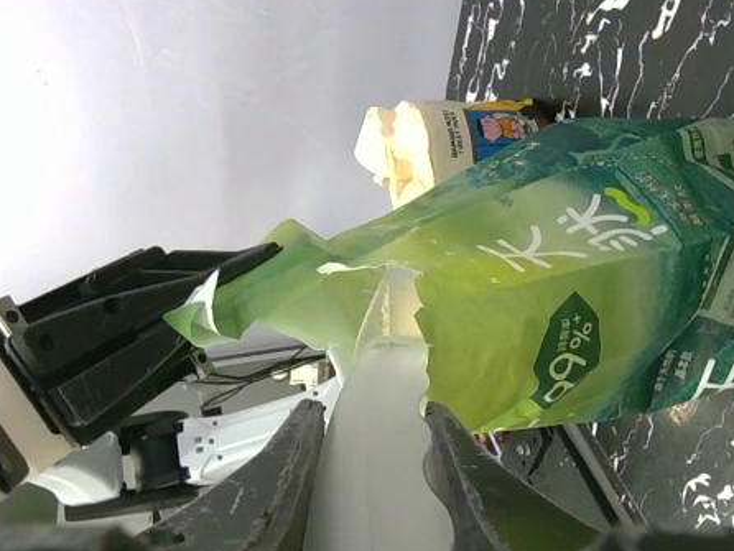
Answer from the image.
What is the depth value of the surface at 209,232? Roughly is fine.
82 cm
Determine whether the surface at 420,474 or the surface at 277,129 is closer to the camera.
the surface at 420,474
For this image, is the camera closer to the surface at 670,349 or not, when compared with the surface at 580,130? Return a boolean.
true
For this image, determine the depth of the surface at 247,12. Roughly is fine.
66 cm
